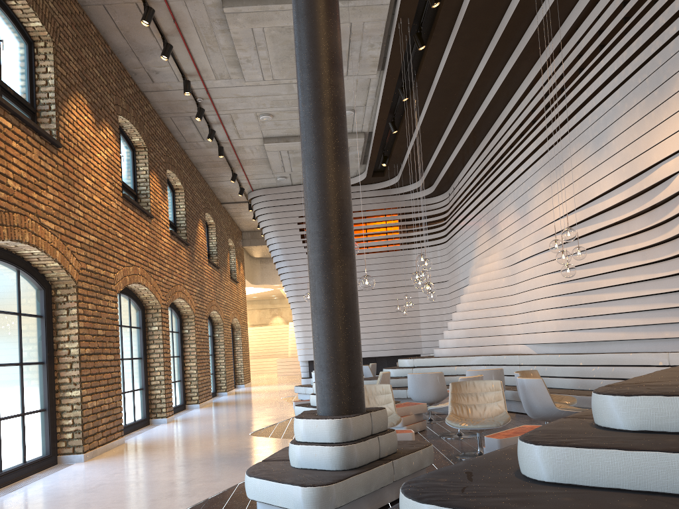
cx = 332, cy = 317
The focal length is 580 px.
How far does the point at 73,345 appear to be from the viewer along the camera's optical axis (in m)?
7.31

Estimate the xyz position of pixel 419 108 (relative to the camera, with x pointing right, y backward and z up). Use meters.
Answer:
(1.75, -11.82, 4.24)

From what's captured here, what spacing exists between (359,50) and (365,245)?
7.96 meters

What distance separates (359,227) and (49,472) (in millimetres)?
12092

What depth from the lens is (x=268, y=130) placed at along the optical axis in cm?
1298

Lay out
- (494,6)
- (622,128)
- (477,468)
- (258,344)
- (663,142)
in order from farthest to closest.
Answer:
(258,344) > (494,6) > (622,128) > (663,142) > (477,468)

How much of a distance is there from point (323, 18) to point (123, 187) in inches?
264

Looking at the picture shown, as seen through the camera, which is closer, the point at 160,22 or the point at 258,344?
the point at 160,22

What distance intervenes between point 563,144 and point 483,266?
12.9 feet

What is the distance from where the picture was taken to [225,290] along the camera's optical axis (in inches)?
741

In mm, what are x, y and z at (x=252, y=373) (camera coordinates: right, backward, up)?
(-4840, -35481, -3385)

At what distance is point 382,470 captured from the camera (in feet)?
13.9

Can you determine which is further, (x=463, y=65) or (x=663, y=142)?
(x=463, y=65)

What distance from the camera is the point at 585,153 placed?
746 cm

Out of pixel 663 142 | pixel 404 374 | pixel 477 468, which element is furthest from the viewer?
pixel 404 374

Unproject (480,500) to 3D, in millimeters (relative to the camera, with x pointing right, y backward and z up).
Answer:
(600, -2377, -744)

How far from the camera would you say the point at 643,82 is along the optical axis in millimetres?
6068

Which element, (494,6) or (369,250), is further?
(369,250)

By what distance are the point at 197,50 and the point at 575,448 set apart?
29.7 feet

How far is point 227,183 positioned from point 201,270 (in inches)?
122

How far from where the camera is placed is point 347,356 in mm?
4356

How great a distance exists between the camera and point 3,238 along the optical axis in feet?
18.7

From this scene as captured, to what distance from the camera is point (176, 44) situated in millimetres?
9210
